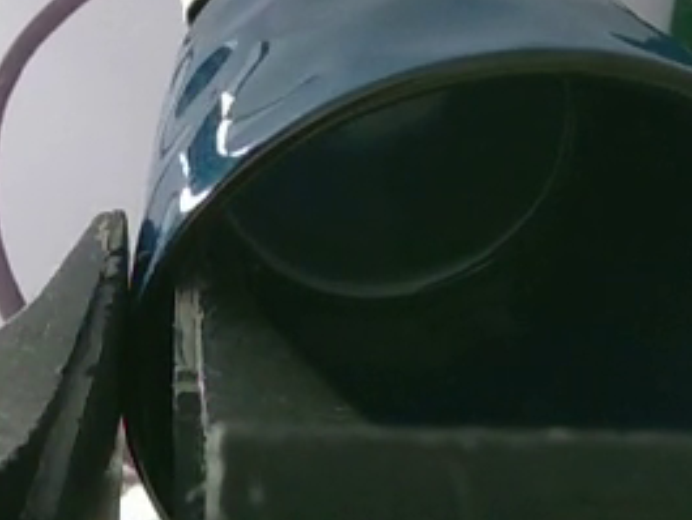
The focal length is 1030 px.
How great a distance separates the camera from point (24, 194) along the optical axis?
0.88 meters

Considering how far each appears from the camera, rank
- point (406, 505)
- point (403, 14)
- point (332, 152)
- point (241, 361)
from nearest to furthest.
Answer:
point (406, 505)
point (241, 361)
point (403, 14)
point (332, 152)

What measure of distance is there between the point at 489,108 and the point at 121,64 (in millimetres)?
737

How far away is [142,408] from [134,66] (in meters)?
0.81

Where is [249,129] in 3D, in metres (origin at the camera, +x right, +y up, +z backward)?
(-0.011, 0.015, -0.120)

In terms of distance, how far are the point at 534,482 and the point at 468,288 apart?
6.63 inches

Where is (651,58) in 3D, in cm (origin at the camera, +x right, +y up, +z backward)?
(3.3, 2.2, -11.6)

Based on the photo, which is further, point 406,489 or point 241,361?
point 241,361

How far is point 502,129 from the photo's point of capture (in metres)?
0.19

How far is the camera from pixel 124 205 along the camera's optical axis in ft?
2.93

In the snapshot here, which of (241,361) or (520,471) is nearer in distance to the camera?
(520,471)

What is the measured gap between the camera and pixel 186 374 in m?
0.09

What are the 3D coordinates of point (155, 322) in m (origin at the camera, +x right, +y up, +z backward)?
(-0.022, -0.007, -0.121)

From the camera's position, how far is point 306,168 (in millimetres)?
191

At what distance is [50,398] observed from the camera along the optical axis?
81 millimetres

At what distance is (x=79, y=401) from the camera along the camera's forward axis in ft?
0.27

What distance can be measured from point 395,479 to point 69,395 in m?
0.05

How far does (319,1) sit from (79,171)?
777 mm

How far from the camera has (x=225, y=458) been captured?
1.38 inches

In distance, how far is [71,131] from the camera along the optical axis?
0.88 metres

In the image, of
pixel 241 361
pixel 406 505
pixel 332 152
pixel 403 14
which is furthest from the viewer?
pixel 332 152

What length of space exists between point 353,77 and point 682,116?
71mm
